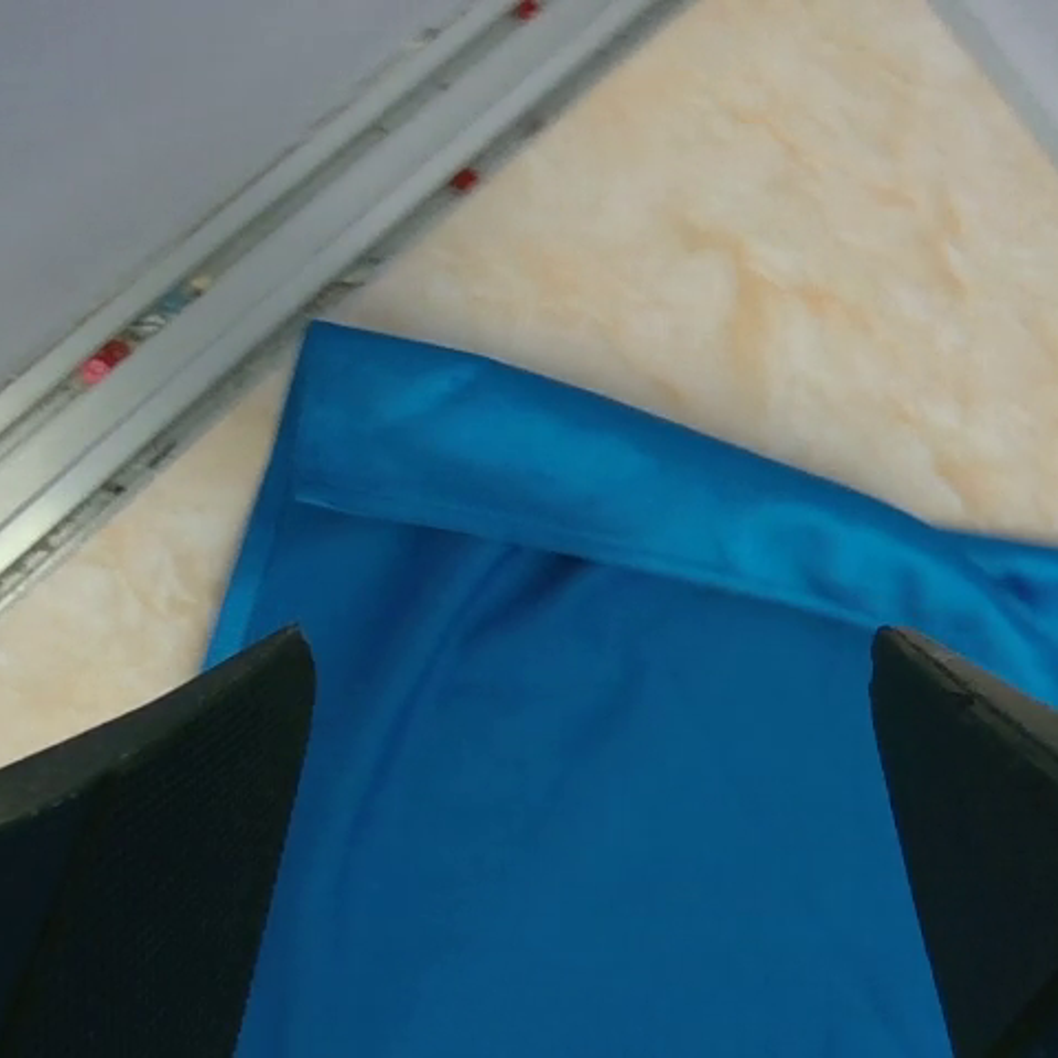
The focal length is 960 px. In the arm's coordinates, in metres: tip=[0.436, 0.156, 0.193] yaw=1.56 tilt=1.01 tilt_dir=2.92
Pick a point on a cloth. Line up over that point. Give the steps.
Cloth: pixel (594, 876)
Where the gripper would land: (423, 642)
Error right in the image ≈ 0.061 m
Error up in the image ≈ -0.079 m
Image right, in the arm's axes = (cos(yaw), sin(yaw)) = (cos(1.56), sin(1.56)) = (0.011, 1.000)
Image up, in the arm's axes = (-sin(yaw), cos(yaw)) = (-1.000, 0.011)
Move = error right × image right + error up × image up = 0.061 × (0.011, 1.000) + (-0.079) × (-1.000, 0.011) = (0.080, 0.060) m
Goal = tip + move = (0.436, 0.156) + (0.080, 0.060) = (0.516, 0.216) m
Length of the move = √(0.080² + 0.060²) = 0.100 m
Lined up already (within 0.02 m)? 0.100 ≥ 0.02, so no
